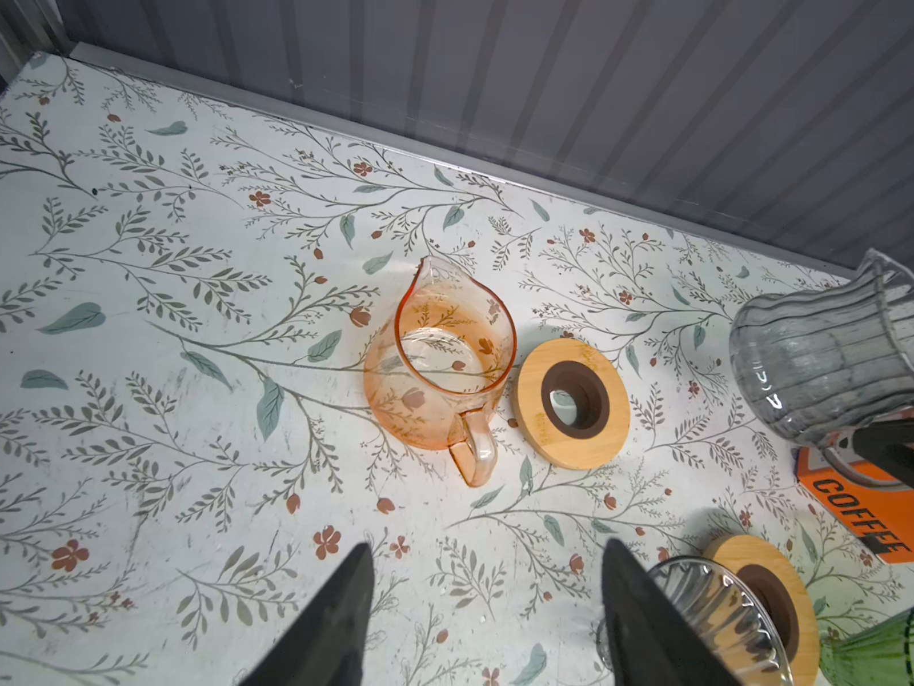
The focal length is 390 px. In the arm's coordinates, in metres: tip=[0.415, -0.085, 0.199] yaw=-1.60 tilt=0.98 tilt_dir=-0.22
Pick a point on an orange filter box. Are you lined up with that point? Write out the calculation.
Orange filter box: pixel (899, 522)
Going straight down, the gripper lands at: (402, 564)
Offset right in the image ≈ 0.420 m
Offset up in the image ≈ 0.027 m
Image right, in the arm's axes = (cos(yaw), sin(yaw)) = (cos(-1.60), sin(-1.60)) = (-0.029, -1.000)
Image up, in the arm's axes = (-sin(yaw), cos(yaw)) = (1.000, -0.029)
Move = offset right · image right + offset up · image up = 0.420 · (-0.029, -1.000) + 0.027 · (1.000, -0.029) = (0.015, -0.421) m
Goal = tip + move = (0.415, -0.085) + (0.015, -0.421) = (0.430, -0.506) m
Length of the move = √(0.015² + (-0.421)²) = 0.421 m
Lined up (within 0.02 m)? 0.421 ≥ 0.02, so no
